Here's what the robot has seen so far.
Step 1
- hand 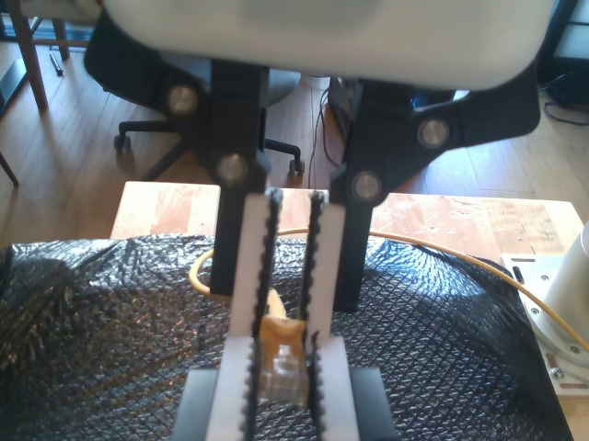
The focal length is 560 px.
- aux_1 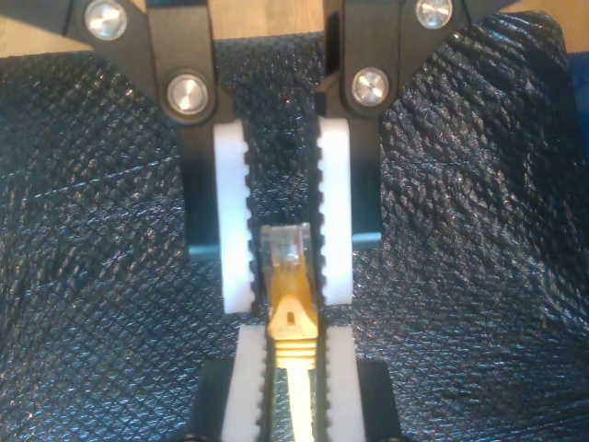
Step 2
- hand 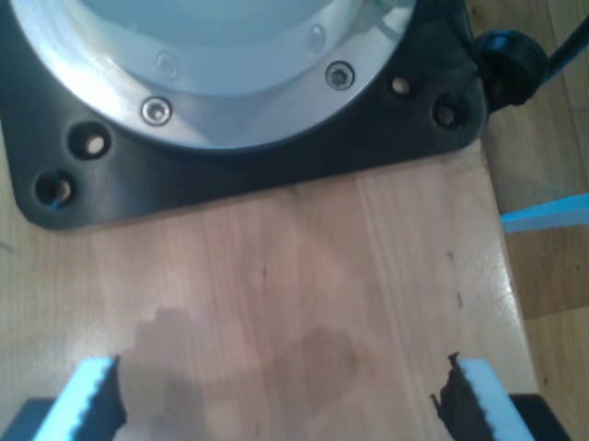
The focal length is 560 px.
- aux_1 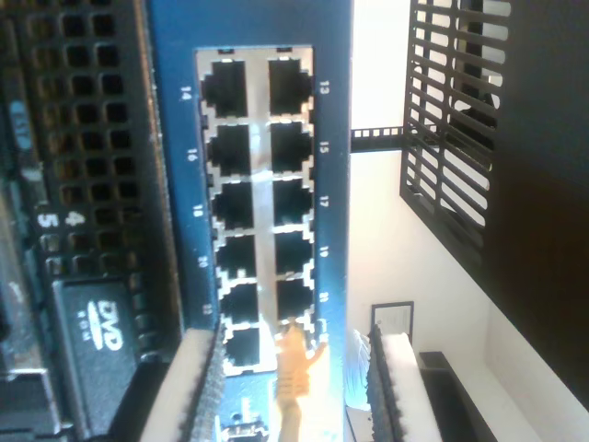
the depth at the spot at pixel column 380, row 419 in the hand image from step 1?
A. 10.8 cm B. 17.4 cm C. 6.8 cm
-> A
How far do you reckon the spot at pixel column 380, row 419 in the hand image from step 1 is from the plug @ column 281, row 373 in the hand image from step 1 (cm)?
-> 2.5 cm
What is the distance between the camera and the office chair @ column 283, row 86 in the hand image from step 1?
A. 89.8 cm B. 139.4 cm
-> B
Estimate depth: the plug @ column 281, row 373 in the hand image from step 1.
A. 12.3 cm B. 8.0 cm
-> A
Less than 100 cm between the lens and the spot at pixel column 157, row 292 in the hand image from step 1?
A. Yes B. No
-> A
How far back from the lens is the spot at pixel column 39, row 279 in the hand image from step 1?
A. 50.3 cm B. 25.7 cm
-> A
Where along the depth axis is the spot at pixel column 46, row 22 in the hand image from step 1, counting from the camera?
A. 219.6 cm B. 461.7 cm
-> A
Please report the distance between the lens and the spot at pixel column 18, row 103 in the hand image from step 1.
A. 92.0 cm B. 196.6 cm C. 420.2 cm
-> B
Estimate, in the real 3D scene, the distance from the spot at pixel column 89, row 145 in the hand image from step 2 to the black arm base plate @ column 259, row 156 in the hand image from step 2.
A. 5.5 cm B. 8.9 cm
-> A
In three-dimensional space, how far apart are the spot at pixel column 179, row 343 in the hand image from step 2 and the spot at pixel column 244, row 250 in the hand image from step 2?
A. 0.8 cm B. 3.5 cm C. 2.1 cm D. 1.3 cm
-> B
